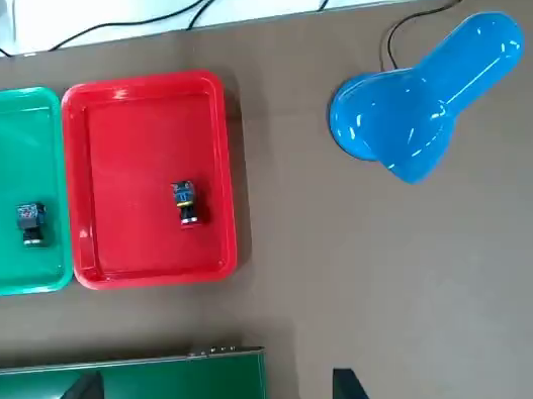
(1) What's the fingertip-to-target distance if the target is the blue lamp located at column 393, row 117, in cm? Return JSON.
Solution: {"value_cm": 26.8}
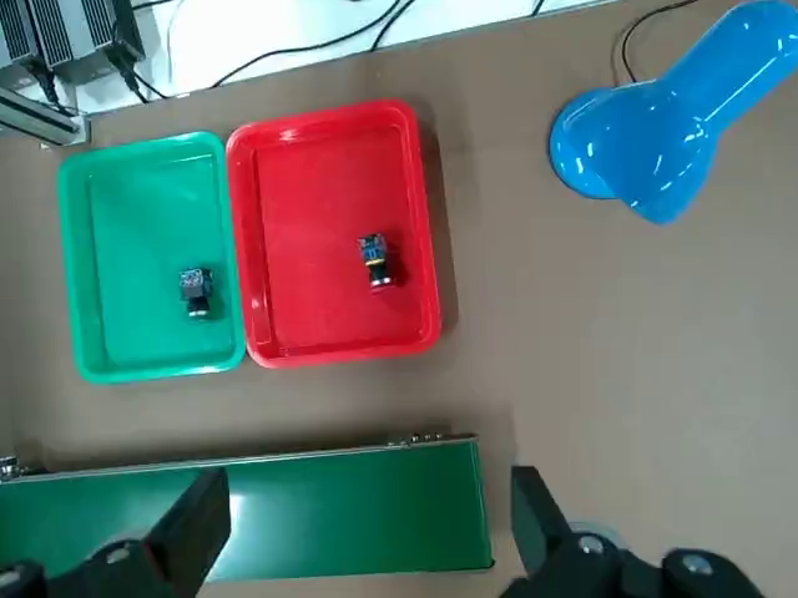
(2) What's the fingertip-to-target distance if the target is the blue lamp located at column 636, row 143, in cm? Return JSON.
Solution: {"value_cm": 28.6}
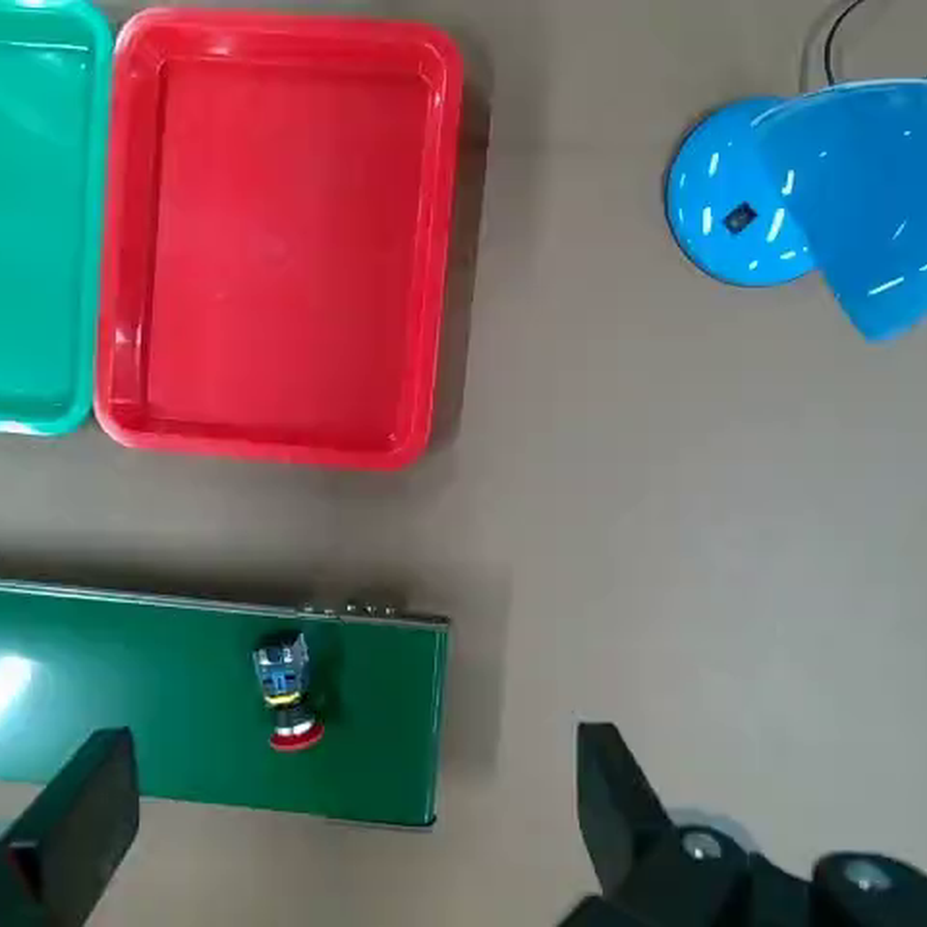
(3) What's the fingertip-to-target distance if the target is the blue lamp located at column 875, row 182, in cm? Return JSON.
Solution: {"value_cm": 27.6}
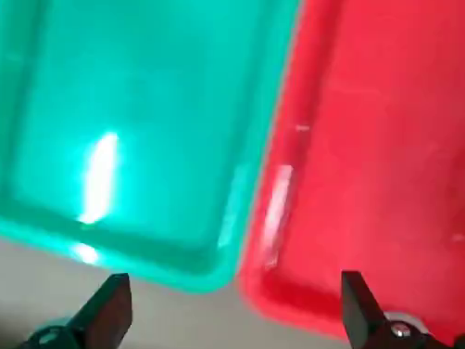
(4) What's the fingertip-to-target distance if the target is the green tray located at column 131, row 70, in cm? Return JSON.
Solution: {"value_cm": 23.7}
